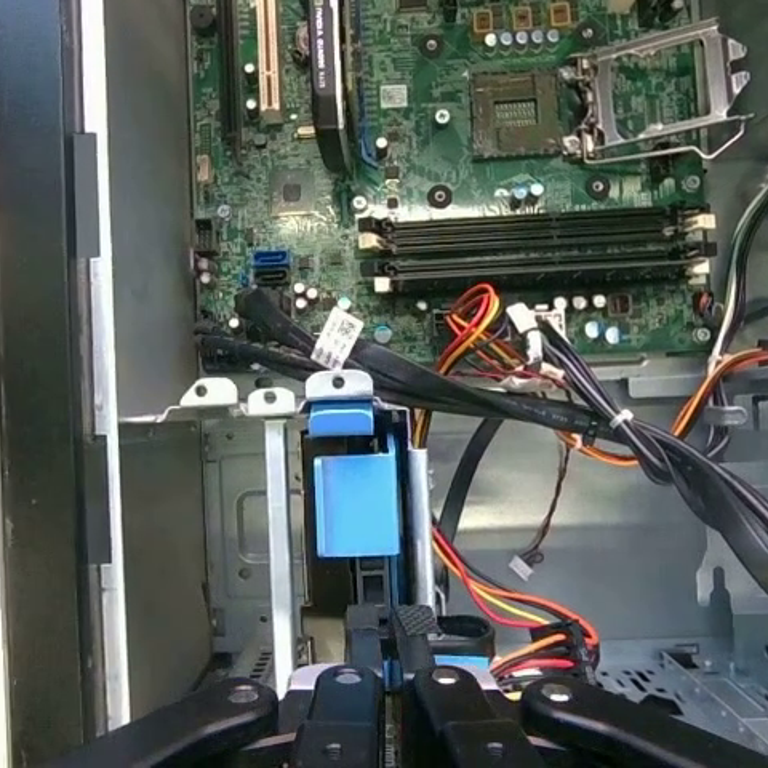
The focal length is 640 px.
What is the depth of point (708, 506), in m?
0.21
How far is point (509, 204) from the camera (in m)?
0.30
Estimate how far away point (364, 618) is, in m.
0.15
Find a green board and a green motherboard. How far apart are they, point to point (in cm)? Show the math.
Green board: pixel (407, 84), depth: about 30.8 cm
Green motherboard: pixel (456, 103), depth: about 30.6 cm
Gap in the image plane: about 2.6 cm
Depth gap = 30.8 - 30.6 = 0.2 cm
Total distance = sqrt(gap in the image plane^2 + depth gap^2) = sqrt(2.6^2 + 0.2^2) = 2.6 cm
